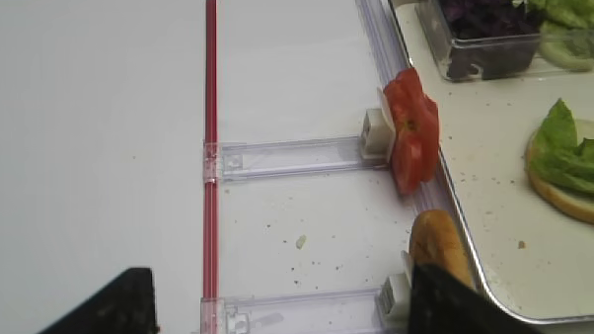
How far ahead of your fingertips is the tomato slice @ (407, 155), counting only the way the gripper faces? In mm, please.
Approximately 231 millimeters.
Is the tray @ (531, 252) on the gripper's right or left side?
Right, I think.
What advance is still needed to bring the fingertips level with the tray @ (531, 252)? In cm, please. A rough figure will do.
21 centimeters.
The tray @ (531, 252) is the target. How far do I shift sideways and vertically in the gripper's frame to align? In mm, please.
The alignment correction needed for the tray @ (531, 252) in the tool frame is 183 millimeters right and 102 millimeters down.
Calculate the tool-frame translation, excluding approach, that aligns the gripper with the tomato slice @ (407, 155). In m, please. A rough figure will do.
The gripper should go 0.09 meters right and 0.04 meters down.
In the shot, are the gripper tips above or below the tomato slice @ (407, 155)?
The gripper tips appear below the tomato slice @ (407, 155) in the shot.
